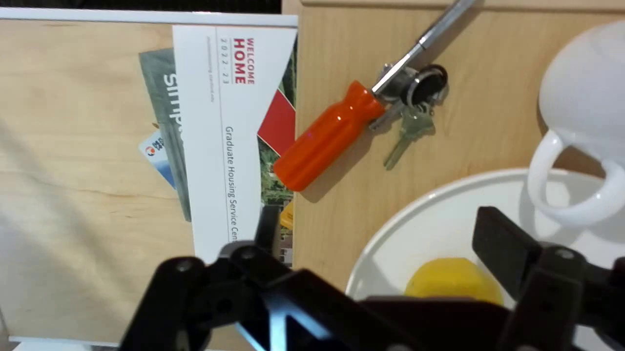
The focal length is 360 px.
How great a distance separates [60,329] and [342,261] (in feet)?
1.098

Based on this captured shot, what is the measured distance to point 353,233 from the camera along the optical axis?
0.954 feet

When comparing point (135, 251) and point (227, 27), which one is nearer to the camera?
point (227, 27)

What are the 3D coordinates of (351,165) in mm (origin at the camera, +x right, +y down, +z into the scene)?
(29, -9, 271)

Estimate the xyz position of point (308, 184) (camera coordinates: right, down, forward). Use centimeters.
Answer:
(-0.3, 0.5, 25.2)

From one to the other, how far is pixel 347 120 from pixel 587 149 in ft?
0.460

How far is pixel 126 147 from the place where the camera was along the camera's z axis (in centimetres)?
31.8

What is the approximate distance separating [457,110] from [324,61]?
0.098 m

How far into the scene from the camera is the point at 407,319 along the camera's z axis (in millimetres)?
89

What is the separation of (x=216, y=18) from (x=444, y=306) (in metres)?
0.256

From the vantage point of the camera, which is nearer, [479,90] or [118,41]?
[479,90]

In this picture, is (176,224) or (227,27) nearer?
(227,27)

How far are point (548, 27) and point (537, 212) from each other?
12.9cm

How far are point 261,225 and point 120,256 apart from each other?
287mm

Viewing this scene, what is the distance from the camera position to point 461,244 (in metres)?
0.281

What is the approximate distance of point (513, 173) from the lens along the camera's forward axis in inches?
9.82

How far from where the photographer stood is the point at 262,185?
0.316 meters

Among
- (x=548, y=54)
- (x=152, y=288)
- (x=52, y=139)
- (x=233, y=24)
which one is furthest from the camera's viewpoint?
(x=52, y=139)

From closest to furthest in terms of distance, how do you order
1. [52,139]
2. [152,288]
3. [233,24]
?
[152,288], [233,24], [52,139]

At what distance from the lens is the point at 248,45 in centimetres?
27.3

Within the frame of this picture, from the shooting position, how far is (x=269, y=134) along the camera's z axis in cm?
29.8

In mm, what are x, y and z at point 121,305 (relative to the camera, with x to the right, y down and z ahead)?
(-202, 136, 378)

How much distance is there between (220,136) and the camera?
11.91 inches
